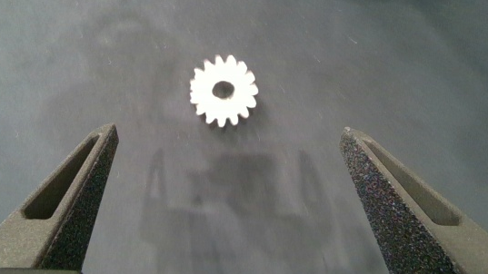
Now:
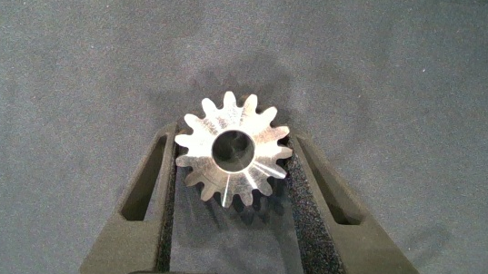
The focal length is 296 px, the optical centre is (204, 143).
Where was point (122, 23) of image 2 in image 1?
[171, 30]
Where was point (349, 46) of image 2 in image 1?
[304, 31]
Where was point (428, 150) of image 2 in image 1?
[366, 88]
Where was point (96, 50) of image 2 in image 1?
[157, 46]
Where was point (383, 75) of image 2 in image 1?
[328, 46]
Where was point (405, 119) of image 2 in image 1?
[348, 70]
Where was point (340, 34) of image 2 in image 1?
[298, 25]
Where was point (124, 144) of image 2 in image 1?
[174, 99]
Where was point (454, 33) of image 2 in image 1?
[366, 18]
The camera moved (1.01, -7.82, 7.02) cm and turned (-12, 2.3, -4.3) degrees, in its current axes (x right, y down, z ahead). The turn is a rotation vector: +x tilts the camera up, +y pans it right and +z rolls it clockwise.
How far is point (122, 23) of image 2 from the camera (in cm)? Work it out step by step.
Match in image 1: (171, 30)
Lens distortion: small
With the camera's turn undone = (171, 30) rotated by (12, -2.3, 4.3) degrees = (167, -52)
Shift in y = -52 - 23 = -75 px
Pixels from centre = -52 - 143 = -195 px
Depth = (focal length * move down - pixels from centre * move ahead) / shift = (296 * (-7.82) - (-195) * 7.02) / (-75) = (-2314.72 - (-1368.9)) / (-75) = -945.82 / (-75) = 12.6 cm
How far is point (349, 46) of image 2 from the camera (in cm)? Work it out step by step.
Match in image 1: (304, 31)
Lens distortion: small
With the camera's turn undone = (304, 31) rotated by (12, -2.3, 4.3) degrees = (312, -36)
Shift in y = -36 - 46 = -82 px
Pixels from centre = -36 - 143 = -179 px
Depth = (focal length * move down - pixels from centre * move ahead) / shift = (296 * (-7.82) - (-179) * 7.02) / (-82) = (-2314.72 - (-1256.58)) / (-82) = -1058.14 / (-82) = 12.9 cm
